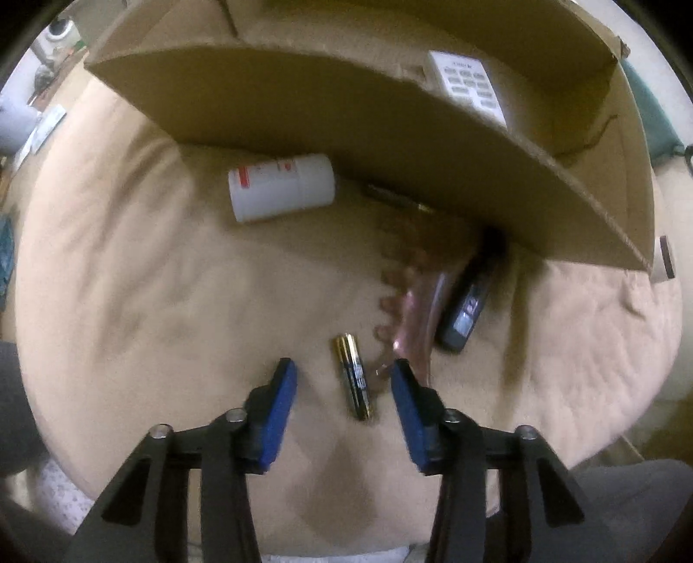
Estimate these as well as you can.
Seen from the camera, the spot at pixel (340, 239) lies at a depth of 13.1 centimeters.
A string stretched from the spot at pixel (314, 338) to the spot at pixel (403, 234) would measure 7.0 centimeters.
The camera sees the spot at pixel (484, 108) at a depth of 12.6 centimeters.
The range from the camera to the spot at pixel (314, 338) is 12.4 centimeters.
The range from the camera to the spot at pixel (318, 169) is 11.3 centimeters.
From the viewpoint of this photo, the spot at pixel (403, 234) is 13.7 centimeters away.
